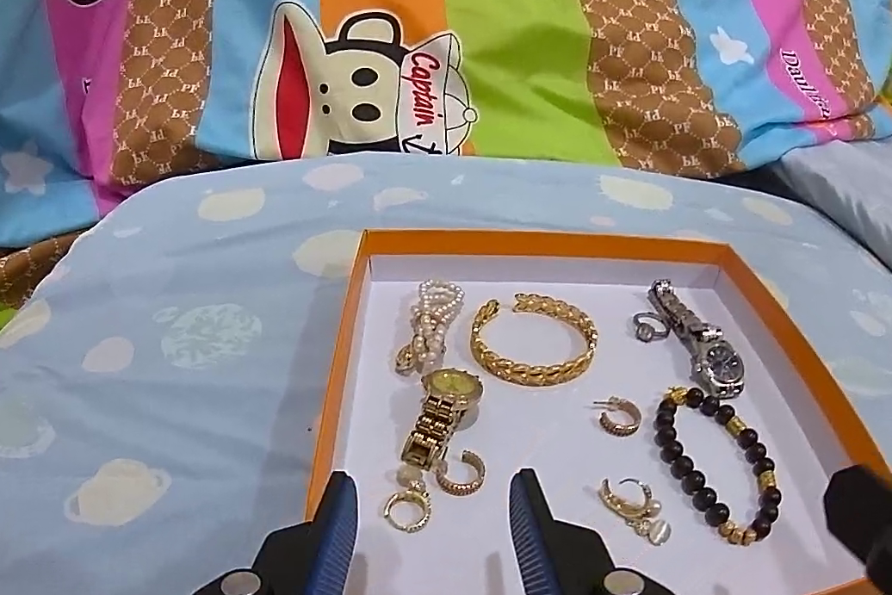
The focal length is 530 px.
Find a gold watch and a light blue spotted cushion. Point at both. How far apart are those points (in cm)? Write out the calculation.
Gold watch: at (452, 390), depth ≈ 19.8 cm
Light blue spotted cushion: at (117, 456), depth ≈ 18.5 cm
Gap across the image ≈ 13.8 cm
Depth gap = 19.8 - 18.5 = 1.3 cm
Total distance = √(gap across the image² + depth gap²) = √(13.8² + 1.3²) = 13.9 cm
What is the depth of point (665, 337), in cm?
24.8
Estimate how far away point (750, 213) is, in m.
0.386
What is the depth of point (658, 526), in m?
0.163
